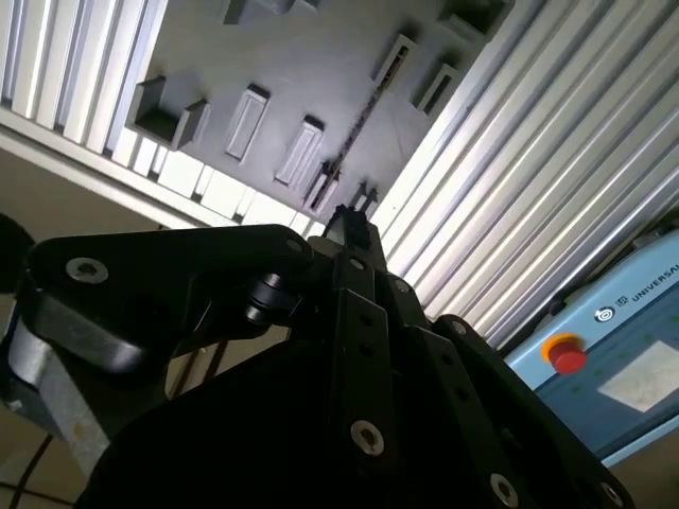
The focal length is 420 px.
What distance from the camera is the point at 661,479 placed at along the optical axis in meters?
0.575

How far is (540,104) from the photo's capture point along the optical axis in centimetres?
32.2

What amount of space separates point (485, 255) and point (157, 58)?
1.039 ft

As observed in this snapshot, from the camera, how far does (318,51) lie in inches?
11.81

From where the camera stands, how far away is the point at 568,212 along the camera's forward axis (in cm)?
36.6

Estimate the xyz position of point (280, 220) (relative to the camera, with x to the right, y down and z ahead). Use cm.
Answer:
(-5.2, -3.0, 37.6)

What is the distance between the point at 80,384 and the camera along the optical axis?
6.7cm

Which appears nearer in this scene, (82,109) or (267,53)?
(267,53)

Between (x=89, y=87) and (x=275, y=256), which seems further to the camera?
(x=89, y=87)

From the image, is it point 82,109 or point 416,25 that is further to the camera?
point 82,109

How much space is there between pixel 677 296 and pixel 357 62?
341 millimetres

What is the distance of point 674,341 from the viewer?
0.394 meters

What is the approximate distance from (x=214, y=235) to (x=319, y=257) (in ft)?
0.103

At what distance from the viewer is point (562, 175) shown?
350mm

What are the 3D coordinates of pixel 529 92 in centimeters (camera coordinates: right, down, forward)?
(14.6, -12.3, 31.8)

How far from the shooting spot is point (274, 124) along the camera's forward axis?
325 mm

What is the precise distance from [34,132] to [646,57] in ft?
1.571

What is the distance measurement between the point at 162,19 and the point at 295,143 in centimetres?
12.5

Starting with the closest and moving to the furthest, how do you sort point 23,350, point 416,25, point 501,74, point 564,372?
point 23,350 → point 416,25 → point 501,74 → point 564,372

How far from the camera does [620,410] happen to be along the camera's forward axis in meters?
0.441

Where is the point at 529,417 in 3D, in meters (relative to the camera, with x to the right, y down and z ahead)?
(0.042, 0.036, 0.091)

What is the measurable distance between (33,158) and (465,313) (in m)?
0.416

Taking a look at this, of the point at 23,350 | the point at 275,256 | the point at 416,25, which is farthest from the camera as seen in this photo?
the point at 416,25
